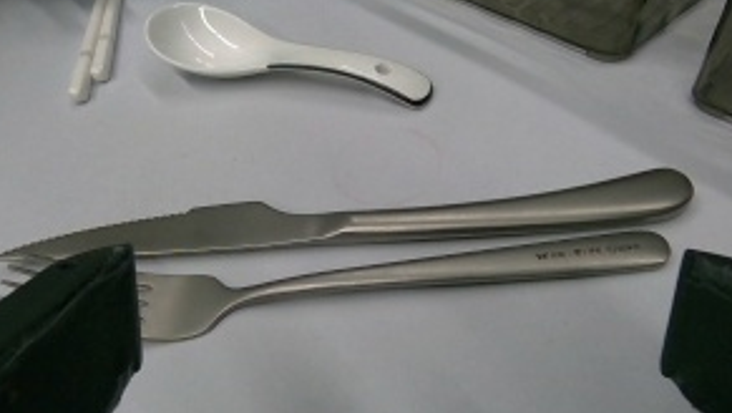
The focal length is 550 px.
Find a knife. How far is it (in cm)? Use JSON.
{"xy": [642, 197], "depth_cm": 16.6}
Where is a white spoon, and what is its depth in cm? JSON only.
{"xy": [197, 36], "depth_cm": 25.0}
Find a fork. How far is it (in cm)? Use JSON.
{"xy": [187, 303], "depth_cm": 17.1}
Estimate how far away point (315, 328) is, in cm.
16.0
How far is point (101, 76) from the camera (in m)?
0.267
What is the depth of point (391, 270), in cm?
16.5
